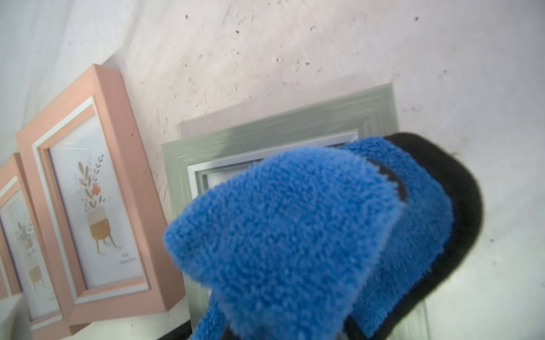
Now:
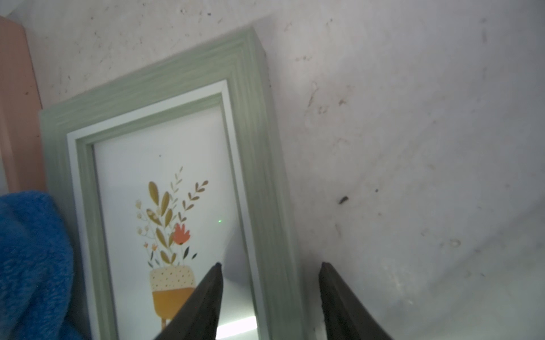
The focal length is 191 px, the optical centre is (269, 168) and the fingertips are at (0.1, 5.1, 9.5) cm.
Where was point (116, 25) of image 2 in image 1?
[212, 71]
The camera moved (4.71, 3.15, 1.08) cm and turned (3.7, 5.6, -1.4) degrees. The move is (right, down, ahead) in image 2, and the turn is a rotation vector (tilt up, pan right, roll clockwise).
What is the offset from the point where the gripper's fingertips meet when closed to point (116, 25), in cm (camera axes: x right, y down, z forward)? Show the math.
Match in image 1: (212, 71)
Lens distortion: small
Without the rotation = (212, 71) rotated by (-3.7, -5.6, 1.4) degrees = (195, 82)
Disparity in x = 195 - 116 = 79 px
Pixels from centre = 195 - 269 = -74 px
Depth = (focal length × move right - pixels from centre × move ahead) / disparity = (191 × 4.71 - (-74) × 1.08) / 79 = (899.61 - (-79.92)) / 79 = 979.53 / 79 = 12.4 cm
Right of the camera ≈ -9.9 cm
Down from the camera ≈ -8.7 cm
From the fingertips = (right, down, depth) - fingertips = (-9.9, -8.7, 12.4) - (0.1, 5.1, 9.5) = (-10.0, -13.8, 2.9) cm
Between the fingers? no
